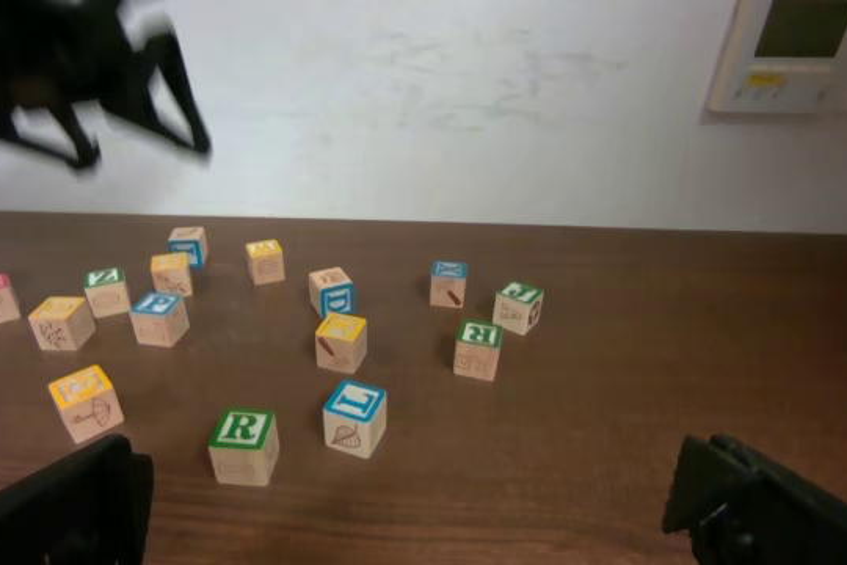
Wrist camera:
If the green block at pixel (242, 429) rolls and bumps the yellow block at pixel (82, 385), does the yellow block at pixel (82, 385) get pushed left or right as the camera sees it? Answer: Left
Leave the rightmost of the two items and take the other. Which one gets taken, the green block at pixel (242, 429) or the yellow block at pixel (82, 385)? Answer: The yellow block
